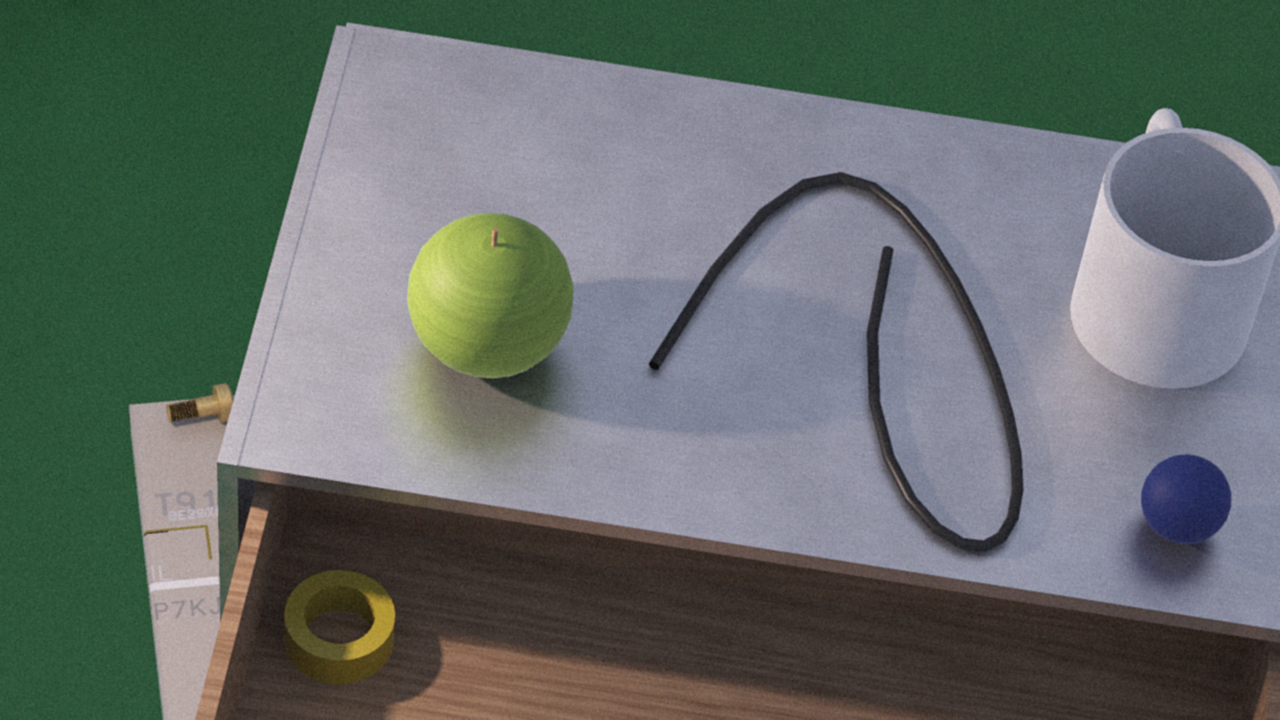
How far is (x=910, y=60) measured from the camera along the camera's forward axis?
3.46 metres

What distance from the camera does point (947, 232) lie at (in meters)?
1.69

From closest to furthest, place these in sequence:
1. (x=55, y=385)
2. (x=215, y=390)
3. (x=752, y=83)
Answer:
(x=215, y=390) < (x=55, y=385) < (x=752, y=83)

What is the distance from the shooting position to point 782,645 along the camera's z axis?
163.3cm

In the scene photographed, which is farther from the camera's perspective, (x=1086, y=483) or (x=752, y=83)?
(x=752, y=83)

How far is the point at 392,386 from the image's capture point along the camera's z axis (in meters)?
1.61

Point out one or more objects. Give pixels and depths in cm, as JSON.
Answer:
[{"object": "bolt", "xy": [203, 406], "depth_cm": 212.2}]

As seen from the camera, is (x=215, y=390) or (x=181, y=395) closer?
(x=215, y=390)

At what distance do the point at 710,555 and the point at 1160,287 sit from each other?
0.24 meters

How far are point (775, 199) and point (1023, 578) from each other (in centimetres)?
23.7

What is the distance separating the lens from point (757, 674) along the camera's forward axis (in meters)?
1.62

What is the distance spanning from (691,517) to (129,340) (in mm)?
1658

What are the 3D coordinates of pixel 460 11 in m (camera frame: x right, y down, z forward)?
(-0.174, -0.338, 3.452)

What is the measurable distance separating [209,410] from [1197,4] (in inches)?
66.01

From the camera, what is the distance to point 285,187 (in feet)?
10.79

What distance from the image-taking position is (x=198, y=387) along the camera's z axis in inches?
123.26

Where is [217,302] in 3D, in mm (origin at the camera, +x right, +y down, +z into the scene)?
(-379, -52, 3194)

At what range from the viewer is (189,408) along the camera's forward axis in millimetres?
2122
